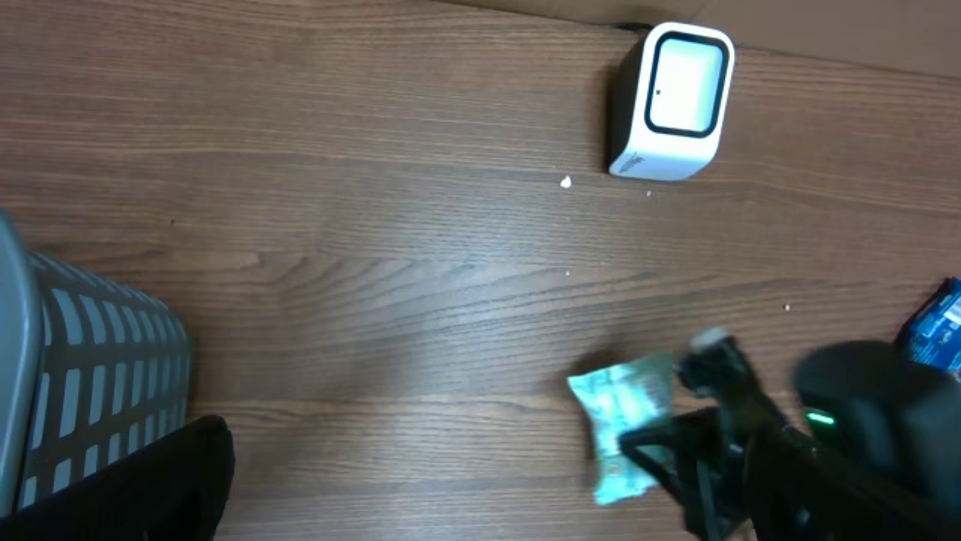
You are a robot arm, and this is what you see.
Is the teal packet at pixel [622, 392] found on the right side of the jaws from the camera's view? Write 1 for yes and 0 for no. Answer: 1
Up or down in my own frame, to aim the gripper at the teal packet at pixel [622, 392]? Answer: down
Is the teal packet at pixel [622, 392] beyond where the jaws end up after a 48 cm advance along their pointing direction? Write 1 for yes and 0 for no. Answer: 0
